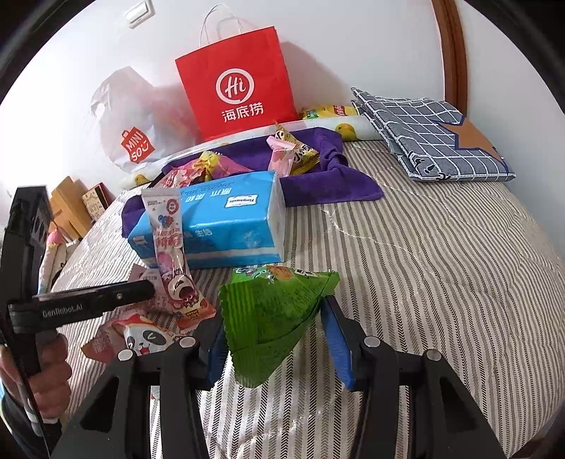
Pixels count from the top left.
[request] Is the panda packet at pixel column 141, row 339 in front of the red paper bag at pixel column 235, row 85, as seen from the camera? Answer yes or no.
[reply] Yes.
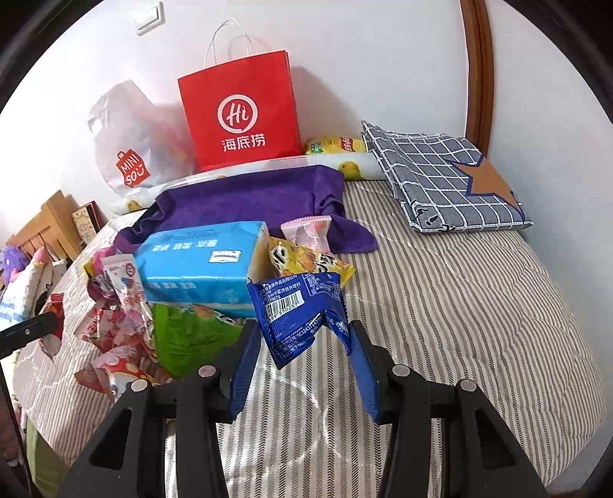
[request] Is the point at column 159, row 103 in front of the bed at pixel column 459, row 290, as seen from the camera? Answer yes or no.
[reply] No.
